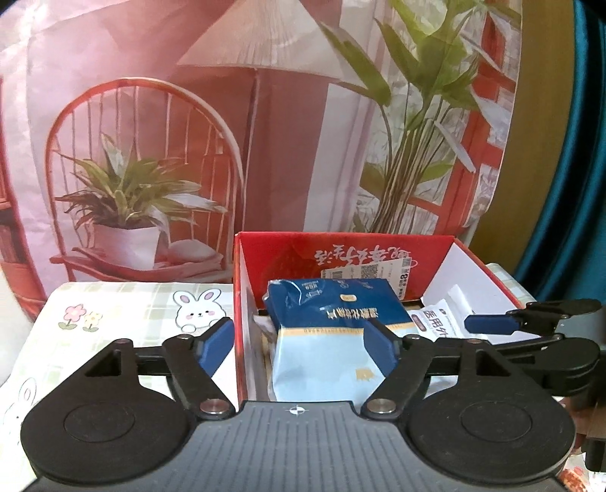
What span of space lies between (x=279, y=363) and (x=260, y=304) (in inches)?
6.30

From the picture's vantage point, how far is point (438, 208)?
1.715 feet

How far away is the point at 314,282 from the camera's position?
10.73 inches

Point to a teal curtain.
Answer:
(583, 151)

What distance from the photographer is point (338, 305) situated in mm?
250

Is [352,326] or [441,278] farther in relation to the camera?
[441,278]

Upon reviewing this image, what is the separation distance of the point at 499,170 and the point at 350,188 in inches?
12.73

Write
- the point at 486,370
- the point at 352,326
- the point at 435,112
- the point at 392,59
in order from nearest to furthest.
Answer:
the point at 486,370 < the point at 352,326 < the point at 392,59 < the point at 435,112

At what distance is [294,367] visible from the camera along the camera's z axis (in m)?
0.199

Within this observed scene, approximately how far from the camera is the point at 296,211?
49.5cm

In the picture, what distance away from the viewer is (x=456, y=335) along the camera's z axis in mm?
304

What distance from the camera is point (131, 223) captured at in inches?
16.70

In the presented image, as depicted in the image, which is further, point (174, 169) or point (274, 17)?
point (174, 169)

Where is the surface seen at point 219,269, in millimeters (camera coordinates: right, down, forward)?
(-146, 25, 515)

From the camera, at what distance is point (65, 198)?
390 millimetres

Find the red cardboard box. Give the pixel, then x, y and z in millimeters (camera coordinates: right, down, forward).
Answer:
[341, 254], at (54, -2, 341)

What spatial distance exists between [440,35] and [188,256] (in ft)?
1.963

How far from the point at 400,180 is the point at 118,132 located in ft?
1.627

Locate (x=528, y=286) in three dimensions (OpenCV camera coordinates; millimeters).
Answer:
(677, 90, 620)
